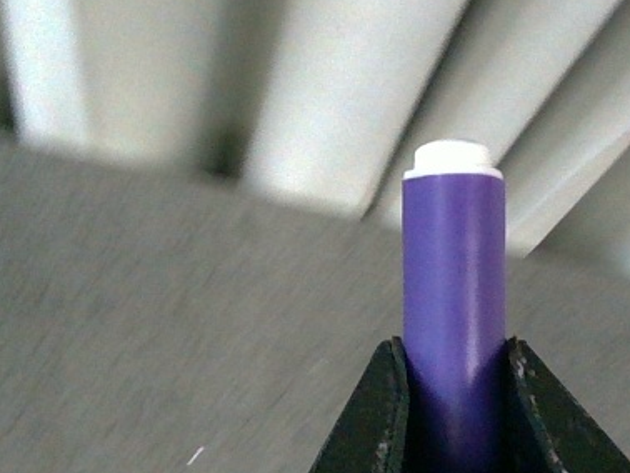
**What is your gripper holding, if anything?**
A purple cylinder with a white end

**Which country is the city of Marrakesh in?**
Marrakesh is in Morocco.

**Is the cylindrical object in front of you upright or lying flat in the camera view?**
It appears upright in the view, with its white end at the top.

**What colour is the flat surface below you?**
Grey

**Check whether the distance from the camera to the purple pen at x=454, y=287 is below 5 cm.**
nope

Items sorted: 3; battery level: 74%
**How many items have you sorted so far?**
I have sorted 3 items so far.

